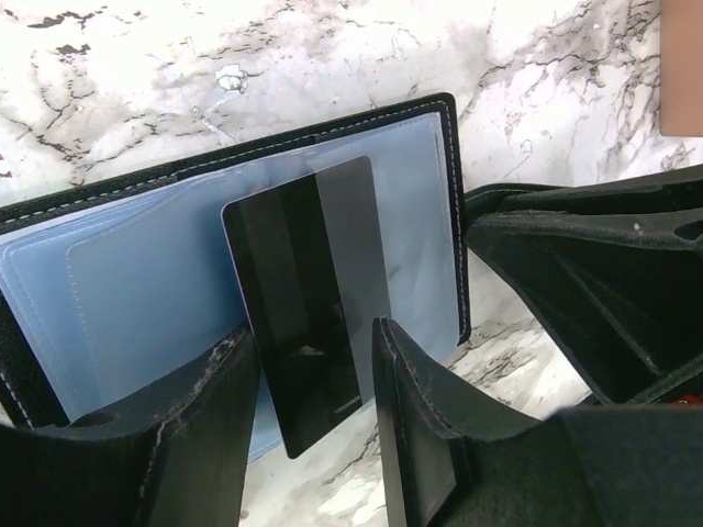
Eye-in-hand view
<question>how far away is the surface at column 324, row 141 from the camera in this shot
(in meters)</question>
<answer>Approx. 0.147 m</answer>
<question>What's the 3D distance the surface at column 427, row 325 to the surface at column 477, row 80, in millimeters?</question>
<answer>Approx. 95 mm</answer>
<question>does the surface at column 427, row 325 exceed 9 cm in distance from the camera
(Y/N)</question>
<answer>Y</answer>
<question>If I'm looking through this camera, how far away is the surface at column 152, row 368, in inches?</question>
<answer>Approx. 5.1 in</answer>
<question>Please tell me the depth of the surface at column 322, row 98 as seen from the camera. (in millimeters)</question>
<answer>Approx. 148 mm</answer>
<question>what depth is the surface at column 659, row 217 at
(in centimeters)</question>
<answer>Approx. 13.0 cm</answer>
